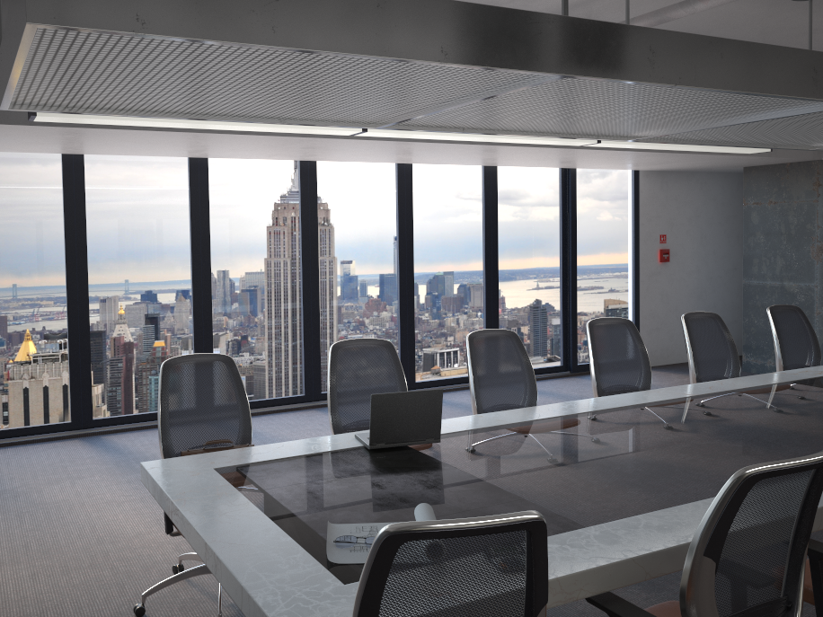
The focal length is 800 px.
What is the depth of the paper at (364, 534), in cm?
268.1
